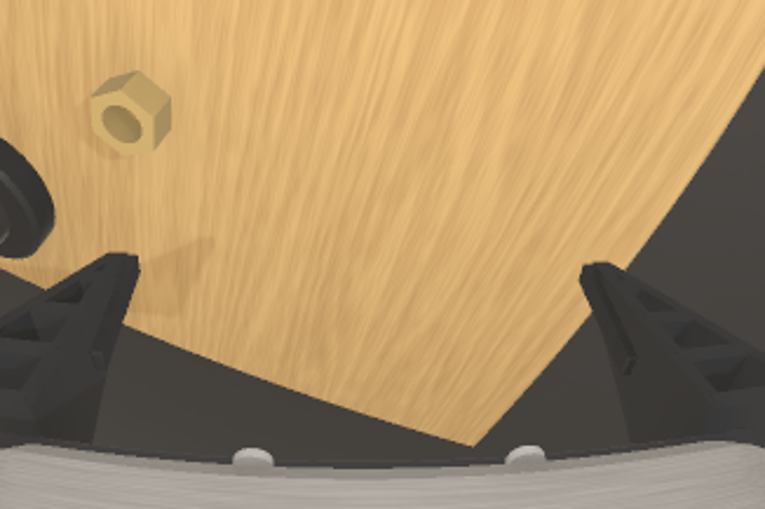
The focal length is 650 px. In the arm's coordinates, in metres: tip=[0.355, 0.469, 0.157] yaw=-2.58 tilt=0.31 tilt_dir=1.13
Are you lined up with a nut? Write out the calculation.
Nut: pixel (123, 123)
Going straight down, the gripper lands at: (442, 10)
Offset right in the image ≈ -0.135 m
Offset up in the image ≈ -0.073 m
Image right, in the arm's axes = (cos(yaw), sin(yaw)) = (cos(-2.58), sin(-2.58)) = (-0.846, -0.533)
Image up, in the arm's axes = (-sin(yaw), cos(yaw)) = (0.533, -0.846)
Move = offset right × image right + offset up × image up = -0.135 × (-0.846, -0.533) + (-0.073) × (0.533, -0.846) = (0.075, 0.134) m
New position = tip + move = (0.355, 0.469) + (0.075, 0.134) = (0.430, 0.603) m
Distance to move = √(0.075² + 0.134²) = 0.154 m
Lined up (within 0.02 m)? 0.154 ≥ 0.02, so no
